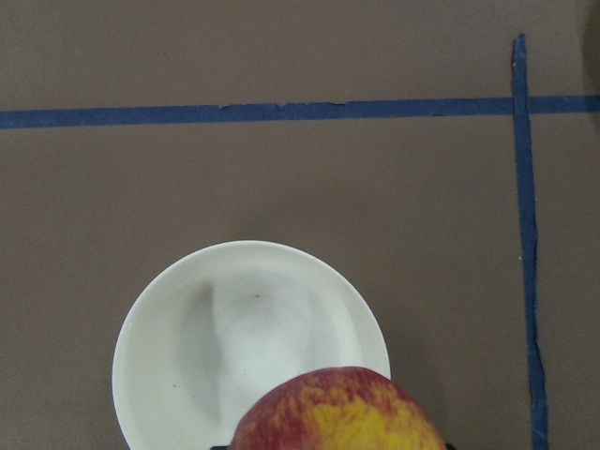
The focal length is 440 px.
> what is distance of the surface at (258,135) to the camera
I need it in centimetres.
23.7
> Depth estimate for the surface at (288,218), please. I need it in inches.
9.3
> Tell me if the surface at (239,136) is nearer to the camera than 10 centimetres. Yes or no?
No.
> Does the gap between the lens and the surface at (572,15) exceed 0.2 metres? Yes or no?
Yes.
